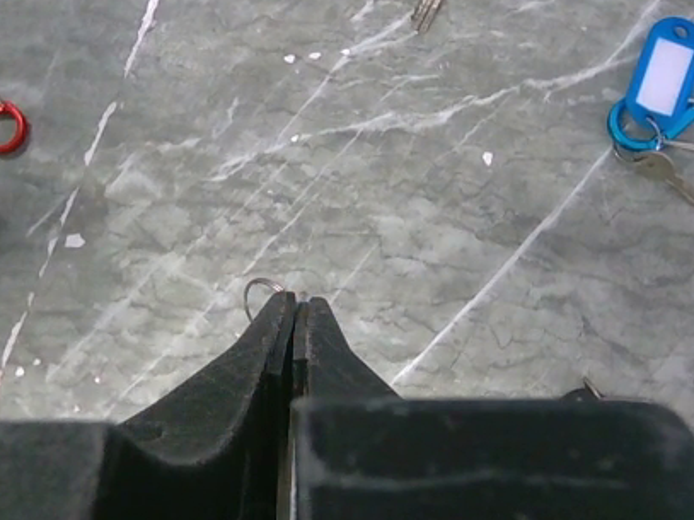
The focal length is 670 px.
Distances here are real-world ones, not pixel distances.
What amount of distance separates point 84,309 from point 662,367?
0.758 ft

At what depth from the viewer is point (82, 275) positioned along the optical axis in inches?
11.19

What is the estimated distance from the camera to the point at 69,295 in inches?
11.19

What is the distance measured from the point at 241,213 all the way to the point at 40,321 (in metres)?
0.099

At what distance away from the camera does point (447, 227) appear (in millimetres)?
267

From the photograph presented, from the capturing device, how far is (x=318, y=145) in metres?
0.277

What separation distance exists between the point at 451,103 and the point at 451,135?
1.4 centimetres

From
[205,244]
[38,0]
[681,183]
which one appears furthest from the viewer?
[38,0]

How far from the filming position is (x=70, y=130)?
0.292 m

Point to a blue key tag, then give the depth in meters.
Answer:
(665, 80), 0.253 meters

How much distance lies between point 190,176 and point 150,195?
19 millimetres

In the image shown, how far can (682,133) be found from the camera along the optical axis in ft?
0.849

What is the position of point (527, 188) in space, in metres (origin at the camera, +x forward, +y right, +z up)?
(0.265, 0.071, 0.028)

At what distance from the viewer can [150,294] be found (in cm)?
28.0

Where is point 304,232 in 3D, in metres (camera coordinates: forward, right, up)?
(0.274, -0.018, 0.011)

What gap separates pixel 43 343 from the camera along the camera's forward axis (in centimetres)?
28.3

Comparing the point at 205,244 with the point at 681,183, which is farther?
the point at 205,244
